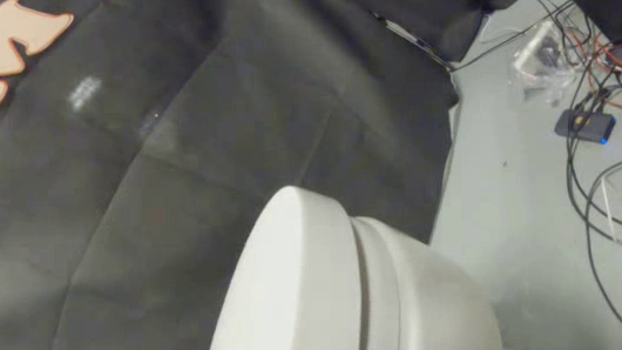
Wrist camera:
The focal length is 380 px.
(1) Identify whichever of the spot at x=581, y=61 and the spot at x=613, y=38 lies farther from the camera.
Solution: The spot at x=581, y=61 is farther.
(2) what depth is the spot at x=159, y=233 at
Give it in centimeters.
Solution: 67.9 cm.
(3) Can you tell how far the spot at x=522, y=36 is from the camera? Give it in centimeters.
Solution: Depth: 88.8 cm.
